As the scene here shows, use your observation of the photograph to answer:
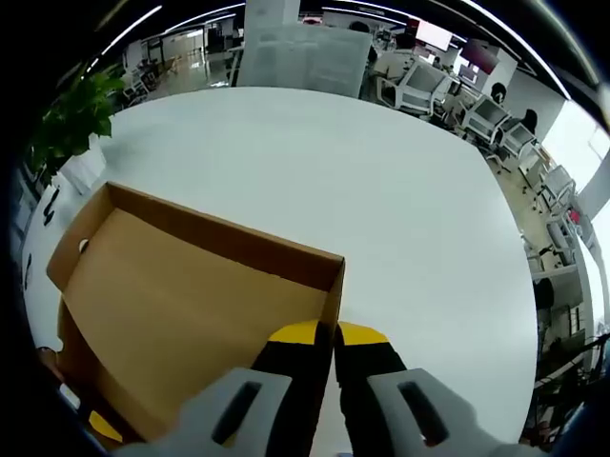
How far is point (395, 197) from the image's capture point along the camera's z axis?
0.985ft

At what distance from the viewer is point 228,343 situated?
11.3 centimetres

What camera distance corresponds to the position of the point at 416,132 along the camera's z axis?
1.474ft

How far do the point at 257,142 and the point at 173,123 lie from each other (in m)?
0.323

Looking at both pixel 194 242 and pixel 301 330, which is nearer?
pixel 301 330

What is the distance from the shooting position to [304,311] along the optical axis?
0.452 feet

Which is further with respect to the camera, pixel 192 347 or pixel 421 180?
pixel 421 180

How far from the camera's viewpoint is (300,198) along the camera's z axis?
0.277 meters

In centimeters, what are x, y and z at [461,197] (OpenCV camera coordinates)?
(29.2, -7.3, 33.2)

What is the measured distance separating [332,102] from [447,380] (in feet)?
2.140

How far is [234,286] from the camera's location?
0.141m

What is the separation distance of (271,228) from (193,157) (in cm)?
23.6

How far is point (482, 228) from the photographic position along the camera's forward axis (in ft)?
0.971

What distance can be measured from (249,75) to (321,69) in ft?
0.894

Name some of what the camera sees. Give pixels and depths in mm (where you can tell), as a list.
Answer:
- green plant (71, 118)
- white table (381, 182): 315 mm
- lid (181, 305): 123 mm

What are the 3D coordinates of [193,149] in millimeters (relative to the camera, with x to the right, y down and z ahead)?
(-257, -171, 323)

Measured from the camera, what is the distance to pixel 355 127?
410mm

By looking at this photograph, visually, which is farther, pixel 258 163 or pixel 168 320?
pixel 258 163
